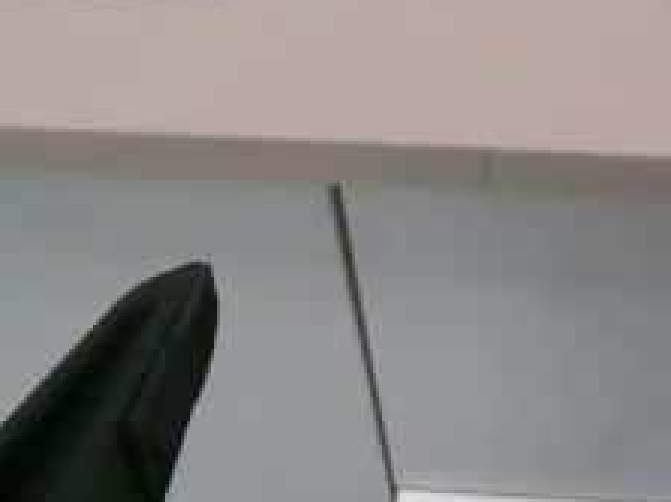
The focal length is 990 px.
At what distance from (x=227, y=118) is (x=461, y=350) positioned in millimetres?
132

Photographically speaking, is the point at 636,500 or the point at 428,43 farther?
the point at 636,500

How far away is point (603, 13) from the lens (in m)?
0.28

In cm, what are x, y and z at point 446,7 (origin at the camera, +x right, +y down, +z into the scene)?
(3.4, -7.0, 29.3)

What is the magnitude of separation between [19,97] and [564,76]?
0.487 feet

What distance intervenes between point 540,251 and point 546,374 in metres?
0.07

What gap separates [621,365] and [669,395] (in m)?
0.03

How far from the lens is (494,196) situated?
296mm

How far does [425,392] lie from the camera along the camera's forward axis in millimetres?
384

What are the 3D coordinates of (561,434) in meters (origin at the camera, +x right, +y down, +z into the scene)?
(0.093, 0.076, 0.391)

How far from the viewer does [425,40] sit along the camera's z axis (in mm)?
283

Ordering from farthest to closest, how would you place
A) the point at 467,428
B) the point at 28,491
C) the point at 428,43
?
the point at 467,428 → the point at 428,43 → the point at 28,491

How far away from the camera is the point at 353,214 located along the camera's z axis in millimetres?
315

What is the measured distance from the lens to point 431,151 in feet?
0.88

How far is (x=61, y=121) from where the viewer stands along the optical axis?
0.945ft

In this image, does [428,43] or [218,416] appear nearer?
[428,43]

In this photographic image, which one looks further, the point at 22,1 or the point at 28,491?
the point at 22,1

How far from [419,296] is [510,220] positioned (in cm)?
5.0

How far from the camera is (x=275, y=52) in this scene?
0.29 meters

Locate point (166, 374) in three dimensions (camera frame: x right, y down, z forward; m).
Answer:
(-0.018, 0.014, 0.113)

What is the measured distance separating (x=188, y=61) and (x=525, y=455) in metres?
0.22

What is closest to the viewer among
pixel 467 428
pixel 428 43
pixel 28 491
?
pixel 28 491

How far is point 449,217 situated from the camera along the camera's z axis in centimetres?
30.7
